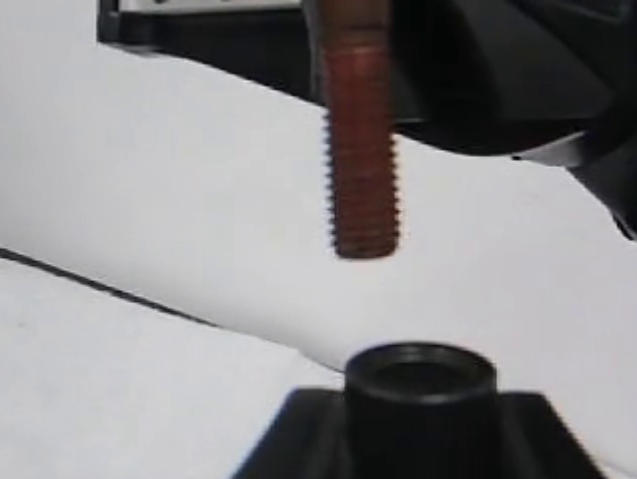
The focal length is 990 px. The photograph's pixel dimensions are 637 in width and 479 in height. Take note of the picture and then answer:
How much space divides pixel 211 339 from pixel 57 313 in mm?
119

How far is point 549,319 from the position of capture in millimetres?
720

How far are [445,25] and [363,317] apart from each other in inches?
24.67

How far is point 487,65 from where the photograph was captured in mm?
161

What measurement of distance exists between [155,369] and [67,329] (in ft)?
0.262

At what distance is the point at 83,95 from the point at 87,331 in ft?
0.599

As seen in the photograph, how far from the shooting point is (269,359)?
2.569 ft

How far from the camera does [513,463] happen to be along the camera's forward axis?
0.098 metres

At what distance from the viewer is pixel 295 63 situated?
0.684 feet

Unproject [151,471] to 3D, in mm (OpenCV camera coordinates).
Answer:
(-101, 142, 628)

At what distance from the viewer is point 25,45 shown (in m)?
0.784

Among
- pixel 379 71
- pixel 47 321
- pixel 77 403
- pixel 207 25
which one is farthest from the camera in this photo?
pixel 47 321

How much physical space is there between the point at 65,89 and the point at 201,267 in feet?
0.576

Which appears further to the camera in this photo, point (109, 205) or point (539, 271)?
point (109, 205)

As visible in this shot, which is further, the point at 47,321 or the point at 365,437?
the point at 47,321

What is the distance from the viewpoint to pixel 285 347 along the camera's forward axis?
79.7 centimetres

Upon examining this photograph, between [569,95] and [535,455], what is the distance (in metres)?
0.087

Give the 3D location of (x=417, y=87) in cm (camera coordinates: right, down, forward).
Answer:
(1.8, -2.7, 17.6)

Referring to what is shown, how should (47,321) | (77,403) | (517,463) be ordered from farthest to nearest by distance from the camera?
(47,321) → (77,403) → (517,463)

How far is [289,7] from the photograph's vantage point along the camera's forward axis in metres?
0.200

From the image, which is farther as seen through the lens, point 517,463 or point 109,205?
point 109,205

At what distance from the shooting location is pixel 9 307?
78.7 centimetres

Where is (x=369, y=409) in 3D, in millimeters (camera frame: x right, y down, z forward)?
(5, 18, 104)
